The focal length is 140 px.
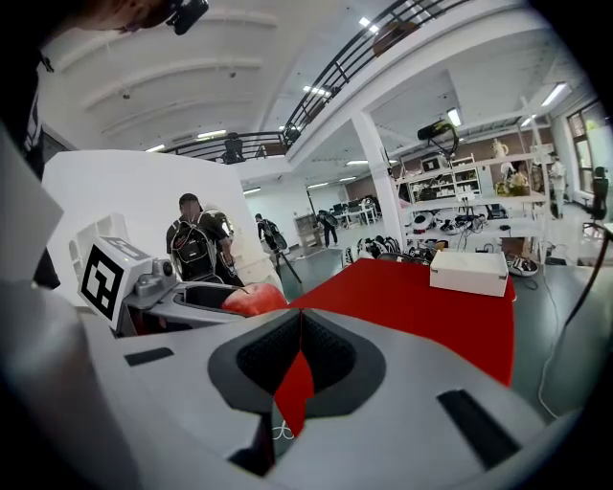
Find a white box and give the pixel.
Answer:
(469, 272)

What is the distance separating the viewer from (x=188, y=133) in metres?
4.184

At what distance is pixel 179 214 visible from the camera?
134.4 cm

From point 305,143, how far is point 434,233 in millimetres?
3082

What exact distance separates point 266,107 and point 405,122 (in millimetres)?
4458

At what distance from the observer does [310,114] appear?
9.180ft

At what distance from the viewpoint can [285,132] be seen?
372.2 centimetres

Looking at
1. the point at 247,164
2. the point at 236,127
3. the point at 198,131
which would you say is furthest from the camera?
the point at 236,127

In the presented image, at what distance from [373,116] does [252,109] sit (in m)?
4.783

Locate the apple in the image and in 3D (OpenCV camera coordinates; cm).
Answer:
(254, 298), at (-5.9, 6.7, 15.5)

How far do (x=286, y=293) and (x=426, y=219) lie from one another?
2.510m

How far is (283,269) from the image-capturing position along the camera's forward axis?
3376 mm

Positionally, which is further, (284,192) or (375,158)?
(284,192)

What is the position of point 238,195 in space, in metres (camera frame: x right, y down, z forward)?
(-0.966, -0.638, 1.926)

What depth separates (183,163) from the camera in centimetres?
140.6

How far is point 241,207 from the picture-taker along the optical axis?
1.943 metres

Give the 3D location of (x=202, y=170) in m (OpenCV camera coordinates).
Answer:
(-1.370, -0.925, 1.587)

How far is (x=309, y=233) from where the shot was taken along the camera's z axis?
5.172m

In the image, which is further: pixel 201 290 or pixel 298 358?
pixel 298 358
